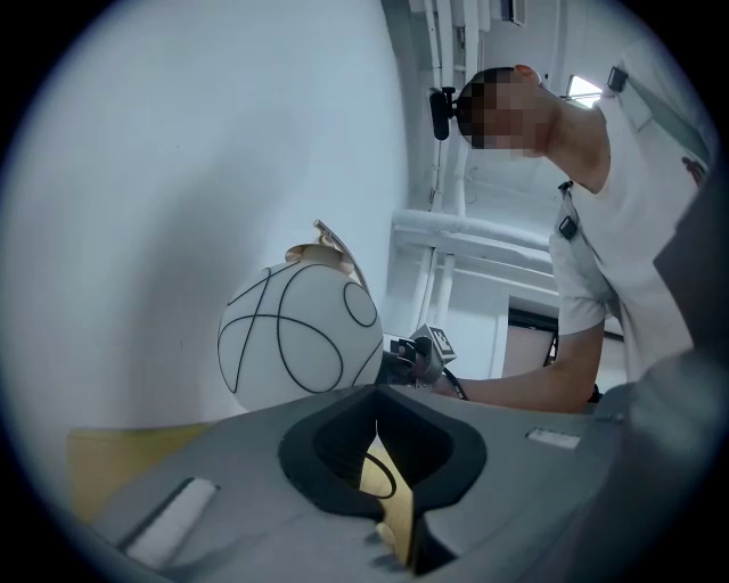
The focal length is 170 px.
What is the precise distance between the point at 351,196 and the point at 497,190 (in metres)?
2.150

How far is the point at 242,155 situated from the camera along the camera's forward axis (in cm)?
22.7

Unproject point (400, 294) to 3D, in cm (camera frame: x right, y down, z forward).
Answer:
(30.6, 2.0, 158.8)

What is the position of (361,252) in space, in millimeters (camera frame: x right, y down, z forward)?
(-31, -206, 869)

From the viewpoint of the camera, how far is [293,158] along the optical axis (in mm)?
339

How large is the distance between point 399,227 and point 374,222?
54.8 centimetres

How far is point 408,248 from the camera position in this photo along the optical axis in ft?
5.390

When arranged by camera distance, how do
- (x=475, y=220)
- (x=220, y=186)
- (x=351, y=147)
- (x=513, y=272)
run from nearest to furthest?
(x=220, y=186)
(x=351, y=147)
(x=475, y=220)
(x=513, y=272)

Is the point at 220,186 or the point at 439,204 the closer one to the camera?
the point at 220,186

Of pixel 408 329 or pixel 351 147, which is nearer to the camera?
pixel 351 147

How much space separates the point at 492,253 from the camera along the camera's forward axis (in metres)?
1.217

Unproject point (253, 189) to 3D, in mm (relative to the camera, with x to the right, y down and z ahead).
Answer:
(-230, -207, 279)

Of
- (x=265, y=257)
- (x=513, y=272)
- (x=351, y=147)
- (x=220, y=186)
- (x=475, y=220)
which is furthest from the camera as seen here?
(x=513, y=272)

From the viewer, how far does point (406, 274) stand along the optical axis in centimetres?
163.6

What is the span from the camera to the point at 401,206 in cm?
145.4

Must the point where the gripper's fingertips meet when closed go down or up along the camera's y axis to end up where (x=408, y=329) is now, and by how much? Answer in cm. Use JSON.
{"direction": "down", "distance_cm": 23.2}

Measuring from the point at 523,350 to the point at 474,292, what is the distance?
2.861 feet

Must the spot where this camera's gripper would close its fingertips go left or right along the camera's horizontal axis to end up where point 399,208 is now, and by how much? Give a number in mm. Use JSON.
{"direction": "right", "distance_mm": 269}

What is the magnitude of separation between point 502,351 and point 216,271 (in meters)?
1.809

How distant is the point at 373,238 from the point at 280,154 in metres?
0.714

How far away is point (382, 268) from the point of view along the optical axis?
1301mm

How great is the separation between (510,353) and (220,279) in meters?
2.146

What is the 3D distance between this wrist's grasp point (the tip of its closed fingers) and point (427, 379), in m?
0.156

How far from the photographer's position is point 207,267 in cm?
23.8

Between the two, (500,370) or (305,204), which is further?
(500,370)

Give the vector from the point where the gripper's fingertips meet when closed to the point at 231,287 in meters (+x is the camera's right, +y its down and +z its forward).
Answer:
(-0.281, -0.063, 0.184)

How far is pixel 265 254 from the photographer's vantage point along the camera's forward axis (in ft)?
1.169
